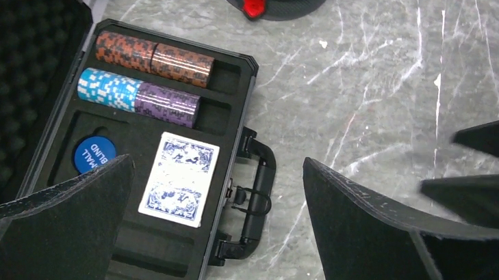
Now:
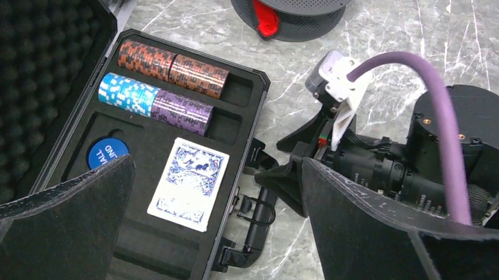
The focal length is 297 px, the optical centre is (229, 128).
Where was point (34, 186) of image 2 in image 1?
[20, 192]
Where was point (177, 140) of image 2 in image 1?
[164, 134]
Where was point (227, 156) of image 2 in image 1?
[217, 147]
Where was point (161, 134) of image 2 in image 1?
[147, 129]
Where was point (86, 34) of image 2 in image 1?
[60, 28]
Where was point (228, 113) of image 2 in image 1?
[216, 102]
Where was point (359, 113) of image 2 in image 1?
[354, 92]
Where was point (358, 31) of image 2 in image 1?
[350, 5]
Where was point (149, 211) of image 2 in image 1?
[140, 210]
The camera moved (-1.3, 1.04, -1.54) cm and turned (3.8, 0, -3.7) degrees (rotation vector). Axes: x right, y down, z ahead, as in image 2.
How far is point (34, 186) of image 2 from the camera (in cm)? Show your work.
In image 1: (20, 192)
Lens distortion: small
With the camera's turn undone = (20, 192) rotated by (-3.8, 0, 3.7) degrees = (12, 199)
Shift in x = 12 - 34 = -22 px
Pixels from centre = 12 - 229 = -217 px
Depth = (focal length × move right - pixels from centre × move ahead) / shift = (297 × (-1.3) - (-217) × (-1.54)) / (-22) = (-386.1 - 334.18) / (-22) = -720.28 / (-22) = 32.7 cm
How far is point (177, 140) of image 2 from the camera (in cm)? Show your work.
In image 1: (164, 134)
Lens distortion: small
With the camera's turn undone = (164, 134) rotated by (-3.8, 0, 3.7) degrees = (163, 150)
Shift in x = 163 - 177 = -14 px
Pixels from centre = 163 - 229 = -66 px
Depth = (focal length × move right - pixels from centre × move ahead) / shift = (297 × (-1.3) - (-66) × (-1.54)) / (-14) = (-386.1 - 101.64) / (-14) = -487.74 / (-14) = 34.8 cm
